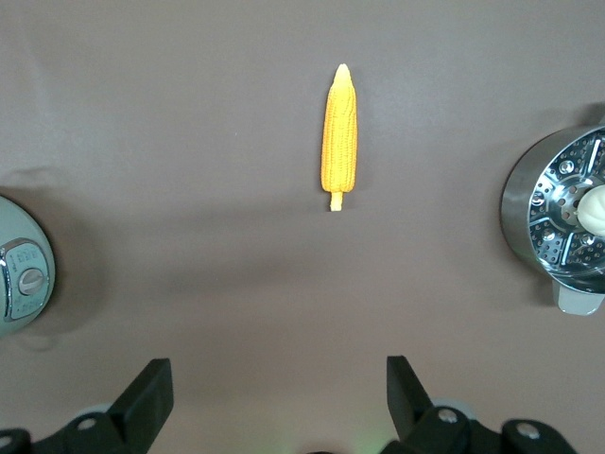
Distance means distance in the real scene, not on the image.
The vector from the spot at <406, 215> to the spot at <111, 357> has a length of 0.581 m.
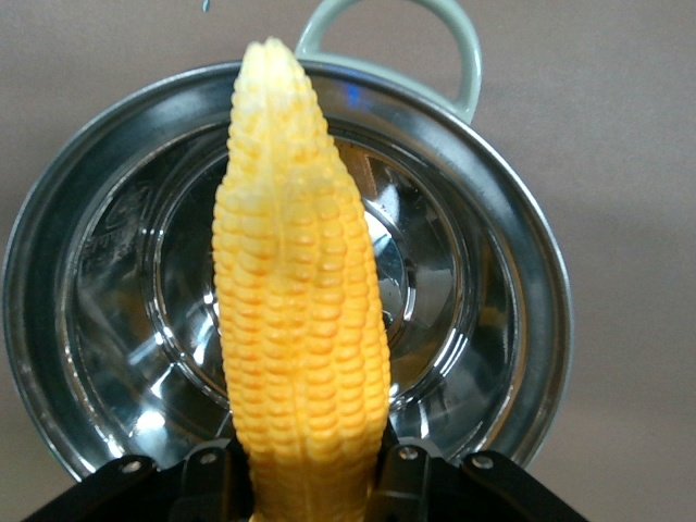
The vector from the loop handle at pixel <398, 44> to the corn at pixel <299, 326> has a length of 0.226 m.
